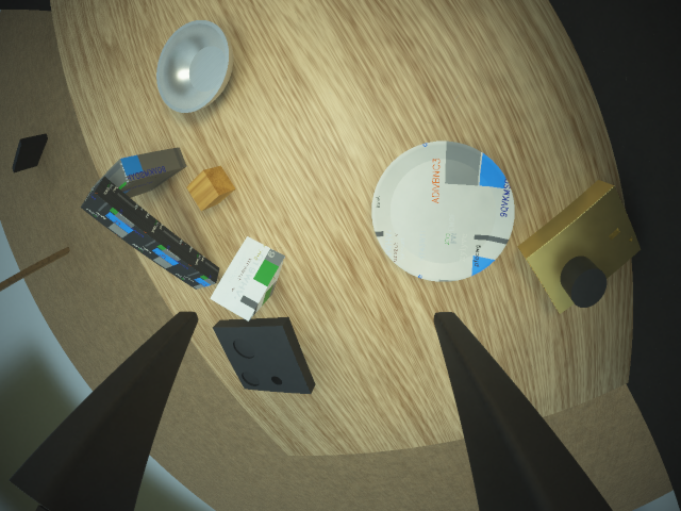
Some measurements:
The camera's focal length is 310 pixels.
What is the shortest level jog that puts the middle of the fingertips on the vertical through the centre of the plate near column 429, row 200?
0.06 metres
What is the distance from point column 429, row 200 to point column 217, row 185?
0.25 metres
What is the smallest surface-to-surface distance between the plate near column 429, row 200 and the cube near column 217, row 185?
0.18 metres
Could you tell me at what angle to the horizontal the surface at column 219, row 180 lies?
90 degrees
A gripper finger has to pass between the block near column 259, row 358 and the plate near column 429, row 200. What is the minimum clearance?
0.18 metres
